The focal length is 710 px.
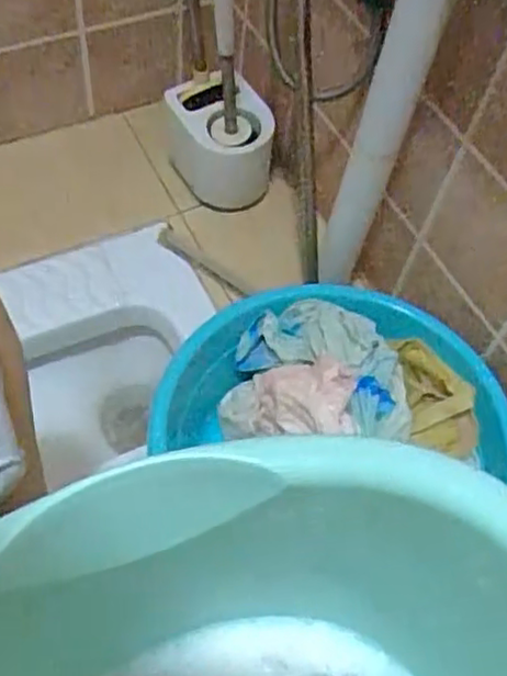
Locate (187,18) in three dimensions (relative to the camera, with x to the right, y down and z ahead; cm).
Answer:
(-9.3, -44.6, 100.3)

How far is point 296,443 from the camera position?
413 millimetres

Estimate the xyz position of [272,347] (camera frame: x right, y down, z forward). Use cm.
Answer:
(2.2, 1.1, 81.5)

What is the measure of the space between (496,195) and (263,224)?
0.408 meters

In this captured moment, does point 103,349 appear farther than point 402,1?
Yes

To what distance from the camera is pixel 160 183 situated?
3.502 ft

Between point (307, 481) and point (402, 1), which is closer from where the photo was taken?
point (307, 481)

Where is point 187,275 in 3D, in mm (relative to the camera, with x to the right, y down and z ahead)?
(-97, -90, 1036)

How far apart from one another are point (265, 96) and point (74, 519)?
769 mm

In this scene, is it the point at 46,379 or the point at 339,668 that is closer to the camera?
the point at 339,668

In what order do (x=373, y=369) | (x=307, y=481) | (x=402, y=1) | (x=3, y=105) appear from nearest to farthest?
(x=307, y=481), (x=402, y=1), (x=373, y=369), (x=3, y=105)

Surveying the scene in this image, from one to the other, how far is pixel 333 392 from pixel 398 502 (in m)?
0.299

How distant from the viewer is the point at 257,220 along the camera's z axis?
1.079 m

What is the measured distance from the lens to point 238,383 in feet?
2.762

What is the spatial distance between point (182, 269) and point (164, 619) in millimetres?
557

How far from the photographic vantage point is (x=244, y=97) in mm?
988

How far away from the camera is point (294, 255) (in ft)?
3.469

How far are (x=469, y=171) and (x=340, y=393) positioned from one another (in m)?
0.268

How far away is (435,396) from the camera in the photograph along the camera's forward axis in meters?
0.736

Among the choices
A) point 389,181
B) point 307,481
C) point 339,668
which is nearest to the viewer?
point 307,481

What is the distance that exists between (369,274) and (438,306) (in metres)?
0.109

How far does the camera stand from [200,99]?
3.348 feet

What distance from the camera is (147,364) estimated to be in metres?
1.036
